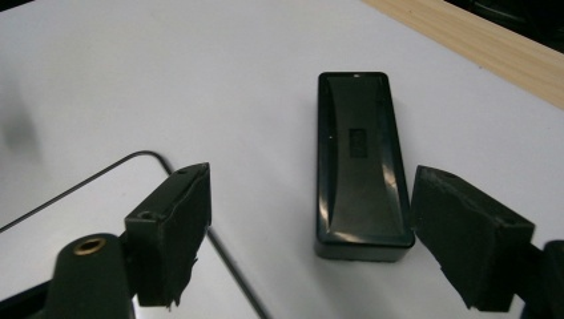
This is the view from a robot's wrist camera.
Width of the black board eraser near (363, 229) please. ~4.8 cm
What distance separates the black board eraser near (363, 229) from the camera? ~14.7 cm
